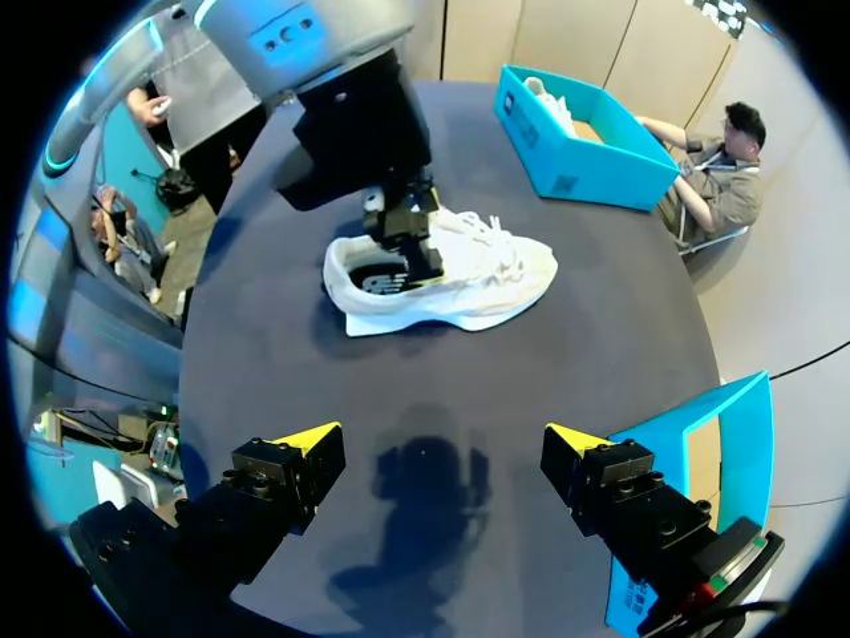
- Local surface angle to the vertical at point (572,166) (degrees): 1°
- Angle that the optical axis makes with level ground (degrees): 69°
